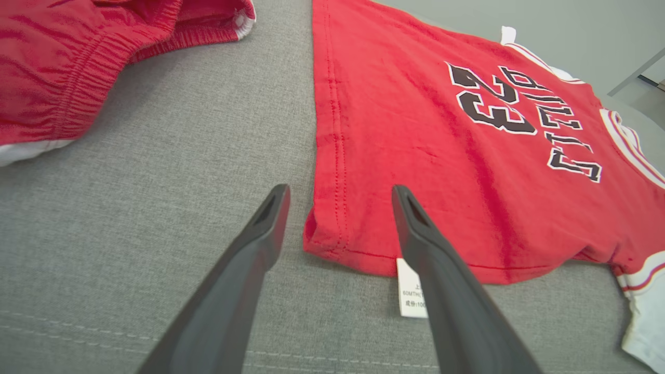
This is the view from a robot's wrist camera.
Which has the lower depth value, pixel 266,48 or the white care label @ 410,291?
the white care label @ 410,291

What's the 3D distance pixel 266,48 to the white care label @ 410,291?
approximately 20.2 cm

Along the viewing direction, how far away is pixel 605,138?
approximately 26.6 cm

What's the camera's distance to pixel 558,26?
approximately 61.0 cm

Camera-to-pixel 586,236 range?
approximately 16.7 cm

